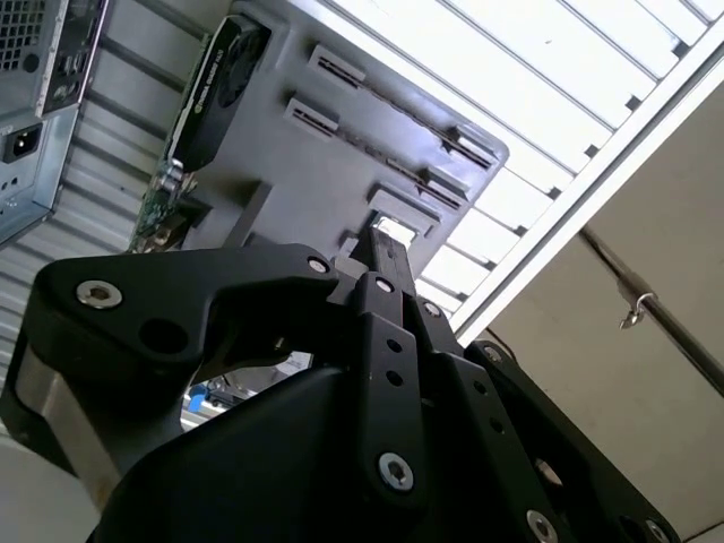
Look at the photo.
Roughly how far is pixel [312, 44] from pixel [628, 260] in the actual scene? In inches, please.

51.0

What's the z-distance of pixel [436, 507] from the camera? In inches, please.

2.7

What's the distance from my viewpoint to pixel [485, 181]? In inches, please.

13.4

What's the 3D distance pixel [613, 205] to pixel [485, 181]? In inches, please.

40.9

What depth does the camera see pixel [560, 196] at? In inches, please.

14.0

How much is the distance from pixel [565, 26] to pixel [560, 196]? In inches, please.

4.8

